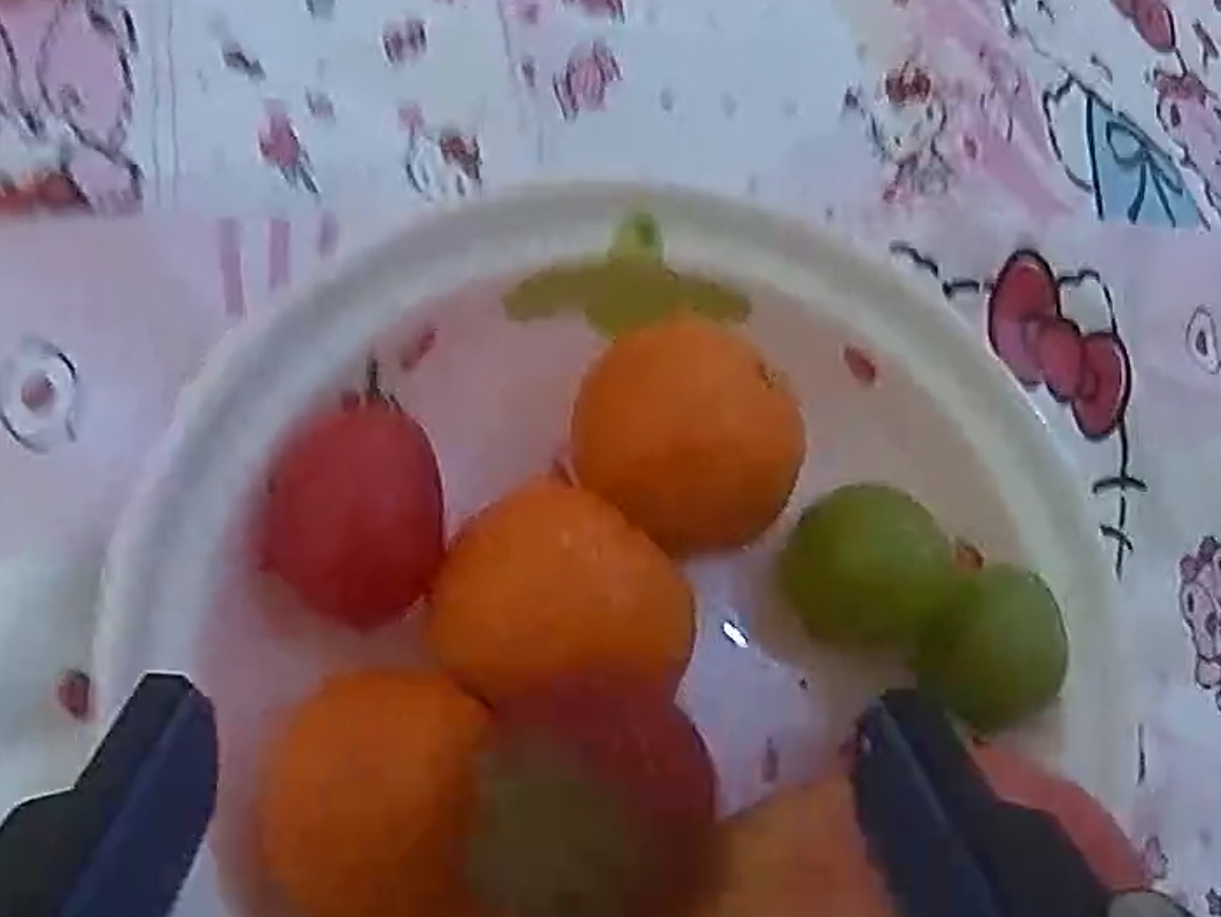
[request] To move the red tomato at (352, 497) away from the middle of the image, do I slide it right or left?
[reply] left
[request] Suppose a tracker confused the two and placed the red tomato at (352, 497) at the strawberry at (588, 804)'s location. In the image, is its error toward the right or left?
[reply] right
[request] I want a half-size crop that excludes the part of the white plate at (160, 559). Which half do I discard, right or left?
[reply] left
